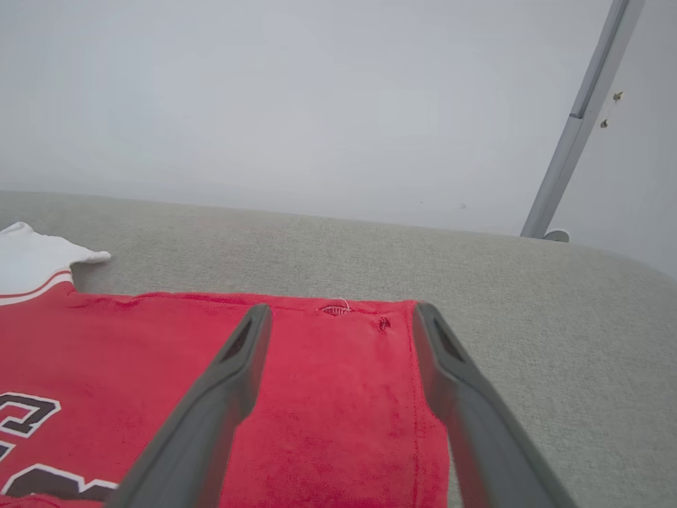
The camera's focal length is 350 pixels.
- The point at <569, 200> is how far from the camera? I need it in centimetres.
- Around 56.8 cm
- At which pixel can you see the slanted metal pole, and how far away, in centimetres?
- <577, 120>, 47.6 cm
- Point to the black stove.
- No black stove visible
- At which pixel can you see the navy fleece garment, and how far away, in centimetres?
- Navy fleece garment not found
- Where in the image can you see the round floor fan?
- Round floor fan not found
